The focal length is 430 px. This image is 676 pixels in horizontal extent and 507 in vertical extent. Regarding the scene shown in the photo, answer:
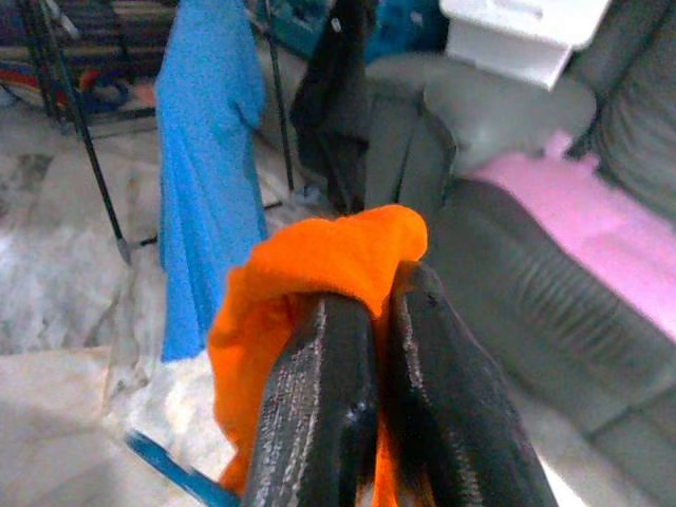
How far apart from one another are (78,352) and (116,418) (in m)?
0.198

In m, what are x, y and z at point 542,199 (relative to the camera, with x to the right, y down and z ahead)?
(0.429, -0.108, 0.907)

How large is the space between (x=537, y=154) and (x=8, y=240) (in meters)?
1.452

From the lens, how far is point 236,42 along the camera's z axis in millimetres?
766

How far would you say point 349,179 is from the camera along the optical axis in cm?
81.9

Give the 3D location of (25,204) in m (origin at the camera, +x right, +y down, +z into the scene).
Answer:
(-0.953, -0.138, 1.290)

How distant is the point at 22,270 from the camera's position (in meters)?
1.108

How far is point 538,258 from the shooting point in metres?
0.856

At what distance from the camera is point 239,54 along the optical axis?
787 millimetres

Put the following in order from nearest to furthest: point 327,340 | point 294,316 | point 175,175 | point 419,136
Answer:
point 327,340, point 294,316, point 175,175, point 419,136

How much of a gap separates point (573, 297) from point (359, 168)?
1.577 ft

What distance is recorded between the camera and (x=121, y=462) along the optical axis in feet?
2.718

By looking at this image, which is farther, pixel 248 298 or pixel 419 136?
pixel 419 136

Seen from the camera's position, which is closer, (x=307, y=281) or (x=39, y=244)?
(x=307, y=281)

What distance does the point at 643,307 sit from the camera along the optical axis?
740mm

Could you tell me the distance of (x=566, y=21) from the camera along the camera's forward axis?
992mm

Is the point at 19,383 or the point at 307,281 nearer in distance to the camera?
the point at 307,281

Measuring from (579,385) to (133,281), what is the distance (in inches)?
43.40

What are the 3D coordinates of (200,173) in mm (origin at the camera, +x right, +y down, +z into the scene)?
(-221, -120, 673)

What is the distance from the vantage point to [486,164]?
0.969 m

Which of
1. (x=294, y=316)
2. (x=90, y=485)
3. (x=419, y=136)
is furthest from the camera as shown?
(x=419, y=136)

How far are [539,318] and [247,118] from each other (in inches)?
28.51

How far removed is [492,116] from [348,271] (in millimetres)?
1007
